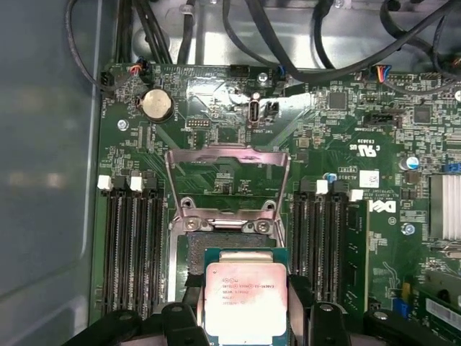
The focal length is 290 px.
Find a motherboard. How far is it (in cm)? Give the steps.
Location: (336, 172)
Edges: (98, 190), (451, 209)
Apparent size = sqrt((451 - 98)^2 + (209 - 190)^2) = 354 px
Real size: about 22.5 cm
Depth = focal length * real size / apparent size = 290 * 22.5 / 354 = 18.4 cm
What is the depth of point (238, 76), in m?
0.197
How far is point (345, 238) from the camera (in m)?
0.183
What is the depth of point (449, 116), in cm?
19.4
